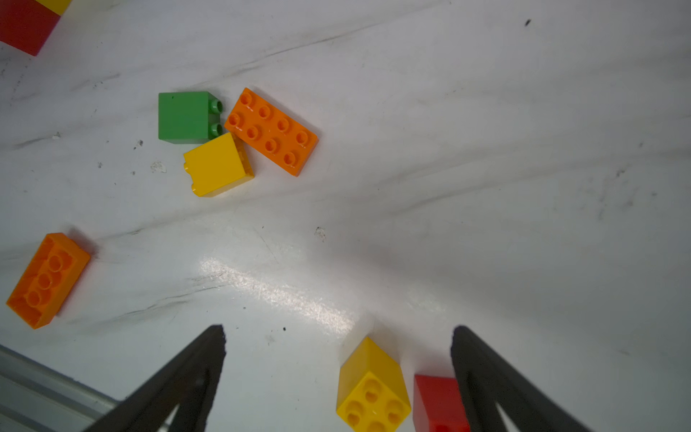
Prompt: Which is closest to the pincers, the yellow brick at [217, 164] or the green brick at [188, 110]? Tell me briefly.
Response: The answer is the yellow brick.

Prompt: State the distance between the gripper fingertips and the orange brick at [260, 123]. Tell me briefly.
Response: Looks like 14.7 centimeters.

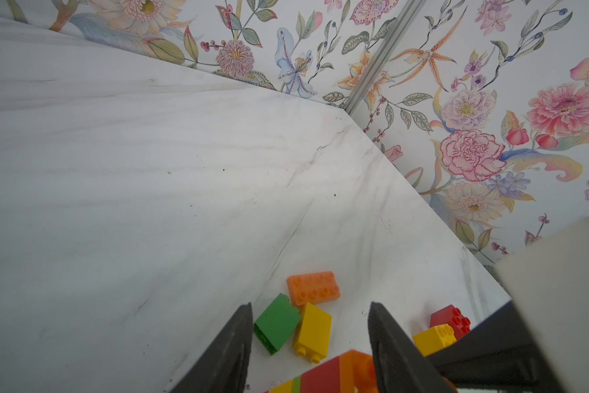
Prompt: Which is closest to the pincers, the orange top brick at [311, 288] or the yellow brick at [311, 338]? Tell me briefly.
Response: The answer is the yellow brick.

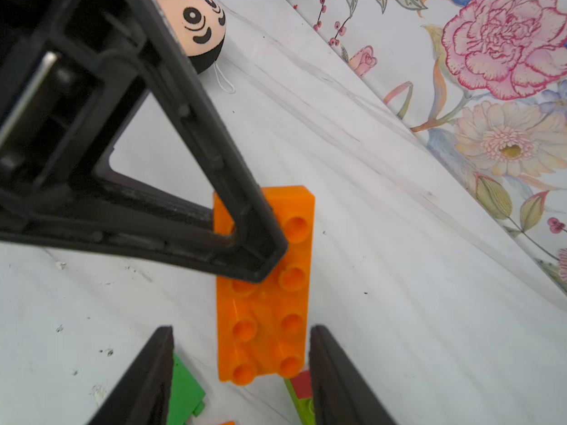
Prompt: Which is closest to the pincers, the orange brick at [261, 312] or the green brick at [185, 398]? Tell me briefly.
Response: The answer is the orange brick.

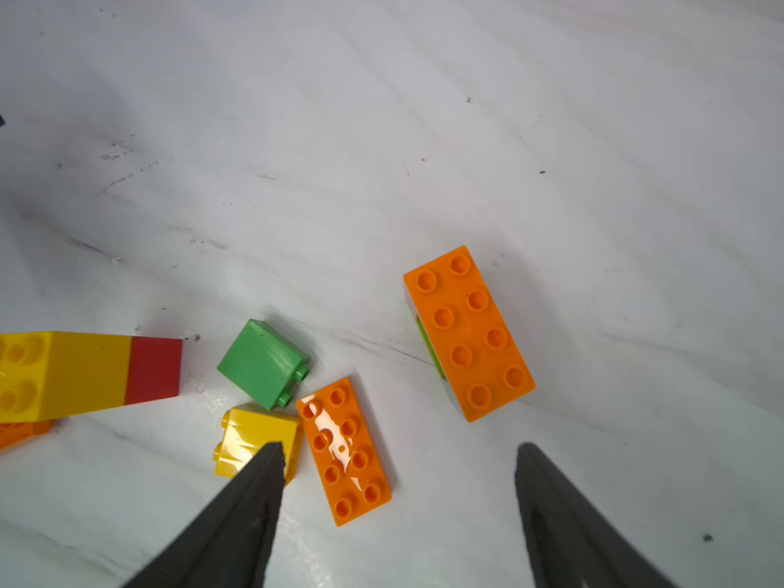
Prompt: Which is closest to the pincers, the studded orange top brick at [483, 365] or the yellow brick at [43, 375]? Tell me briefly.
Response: The answer is the studded orange top brick.

